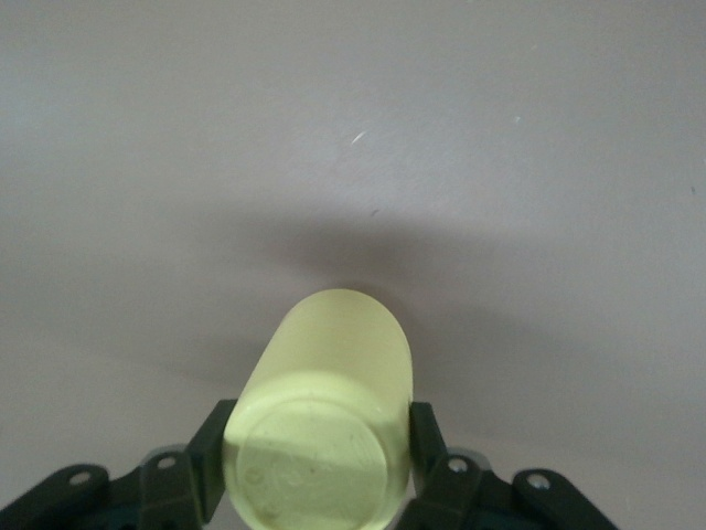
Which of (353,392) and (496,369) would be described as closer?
(353,392)

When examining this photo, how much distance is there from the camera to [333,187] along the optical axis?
0.826 ft

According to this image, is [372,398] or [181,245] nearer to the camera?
[372,398]

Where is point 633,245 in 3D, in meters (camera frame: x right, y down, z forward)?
(0.162, -0.012, 0.247)

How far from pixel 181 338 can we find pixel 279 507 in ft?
0.557

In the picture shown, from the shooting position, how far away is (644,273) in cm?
24.9

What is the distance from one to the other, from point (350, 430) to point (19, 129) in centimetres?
27.6

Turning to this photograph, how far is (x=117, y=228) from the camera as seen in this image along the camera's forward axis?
263 mm

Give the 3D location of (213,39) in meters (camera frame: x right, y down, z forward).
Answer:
(-0.082, -0.131, 0.243)

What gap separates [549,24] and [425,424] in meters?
0.224

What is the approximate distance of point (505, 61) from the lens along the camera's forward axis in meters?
0.237

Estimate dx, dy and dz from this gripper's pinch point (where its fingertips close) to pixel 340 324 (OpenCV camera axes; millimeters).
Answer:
(5, -37, 5)

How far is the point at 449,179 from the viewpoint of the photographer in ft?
0.811

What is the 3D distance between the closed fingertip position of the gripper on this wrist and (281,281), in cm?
11.6

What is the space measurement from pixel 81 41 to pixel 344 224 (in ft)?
0.617

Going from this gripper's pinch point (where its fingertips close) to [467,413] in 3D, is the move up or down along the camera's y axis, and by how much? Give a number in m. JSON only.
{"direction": "down", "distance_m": 0.032}

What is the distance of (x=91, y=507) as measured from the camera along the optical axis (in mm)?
100

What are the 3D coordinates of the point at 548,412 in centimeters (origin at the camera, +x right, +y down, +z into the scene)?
(12.0, 9.1, 26.4)

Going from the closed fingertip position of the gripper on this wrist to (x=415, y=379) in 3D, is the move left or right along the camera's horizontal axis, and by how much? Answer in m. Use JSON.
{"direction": "right", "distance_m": 0.048}

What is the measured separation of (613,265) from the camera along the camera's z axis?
0.249 m

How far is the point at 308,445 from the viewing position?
0.125m

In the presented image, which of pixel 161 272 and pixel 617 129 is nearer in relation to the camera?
pixel 617 129

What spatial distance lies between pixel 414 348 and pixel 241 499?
153mm

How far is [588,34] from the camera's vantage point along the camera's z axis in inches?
9.14

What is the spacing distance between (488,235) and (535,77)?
9.1 cm
